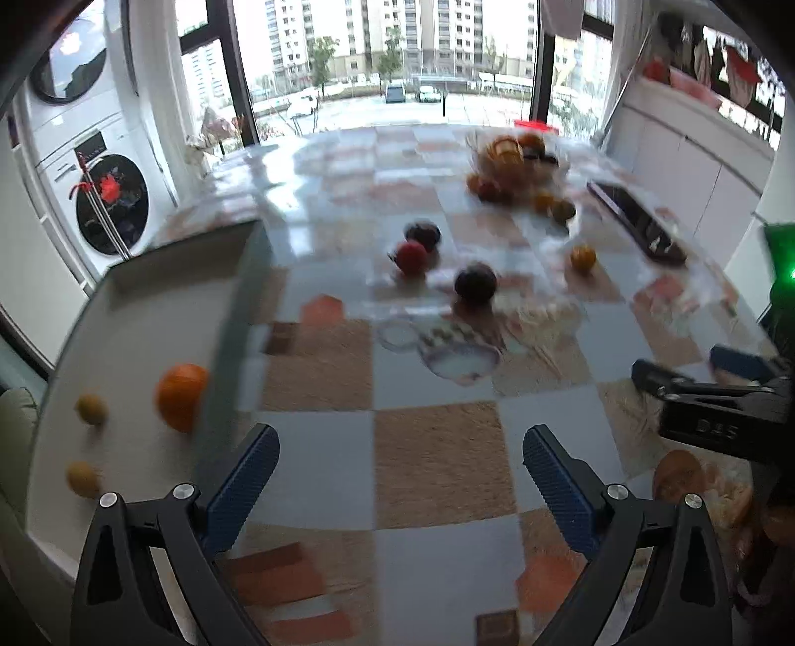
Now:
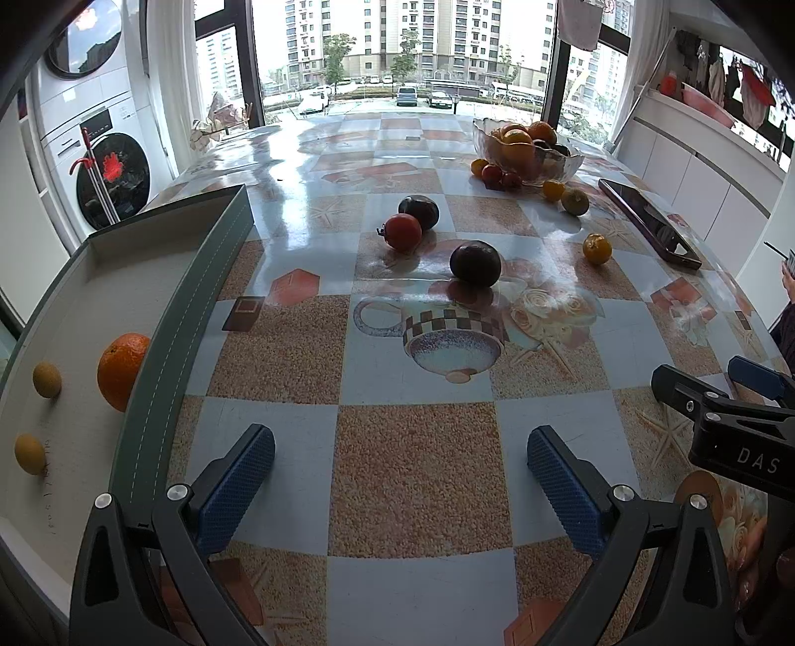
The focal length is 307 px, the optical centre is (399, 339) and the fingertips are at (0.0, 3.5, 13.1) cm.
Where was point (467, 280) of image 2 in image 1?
[469, 298]
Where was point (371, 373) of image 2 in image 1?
[396, 382]
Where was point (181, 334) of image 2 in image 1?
[224, 359]
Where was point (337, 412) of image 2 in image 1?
[372, 416]
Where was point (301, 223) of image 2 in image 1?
[317, 249]
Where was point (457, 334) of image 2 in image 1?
[463, 346]
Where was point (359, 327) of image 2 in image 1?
[382, 344]
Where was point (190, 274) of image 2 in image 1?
[226, 306]
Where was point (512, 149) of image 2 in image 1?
[503, 167]
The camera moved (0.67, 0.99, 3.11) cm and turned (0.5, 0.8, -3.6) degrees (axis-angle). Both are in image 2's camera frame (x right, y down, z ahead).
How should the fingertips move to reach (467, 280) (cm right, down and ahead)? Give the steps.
Same point in image 1: (469, 298)
Lens distortion: small
Corrected for the turn = (469, 298) rotated by (-0.5, -0.8, 3.6) degrees = (467, 305)
Shift in y = 305 - 280 = 25 px
Pixels from centre = 305 - 339 = -34 px
Depth = (focal length · move down - pixels from centre · move ahead) / shift = (307 · 0.99 - (-34) · 3.11) / 25 = (303.93 - (-105.74)) / 25 = 409.67 / 25 = 16.4 cm
Right of the camera ≈ 3.8 cm
Down from the camera ≈ -3.3 cm
Offset = (right, down, depth) - fingertips = (3.8, -3.3, 16.4) - (0.0, 3.5, 13.1) = (3.8, -6.8, 3.3) cm
Between the fingers? no
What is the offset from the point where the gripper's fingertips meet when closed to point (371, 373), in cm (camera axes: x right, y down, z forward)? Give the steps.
Same point in image 1: (396, 382)
Lens distortion: small
Corrected for the turn = (396, 382) rotated by (-0.5, -0.8, 3.6) degrees = (389, 384)
Shift in x = 389 - 371 = 18 px
Pixels from centre = 389 - 399 = -10 px
Depth = (focal length · move right - pixels from centre · move ahead) / shift = (307 · 0.67 - (-10) · 3.11) / 18 = (205.69 - (-31.1)) / 18 = 236.79 / 18 = 13.2 cm
Right of the camera = (x - centre x) · depth / focal length = (371 - 399) · 13.2 / 307 = -1.2 cm
Down from the camera = (y - centre y) · depth / focal length = (373 - 339) · 13.2 / 307 = 1.5 cm
Offset = (right, down, depth) - fingertips = (-1.2, 1.5, 13.2) - (0.0, 3.5, 13.1) = (-1.2, -2.0, 0.1) cm
Between the fingers? no
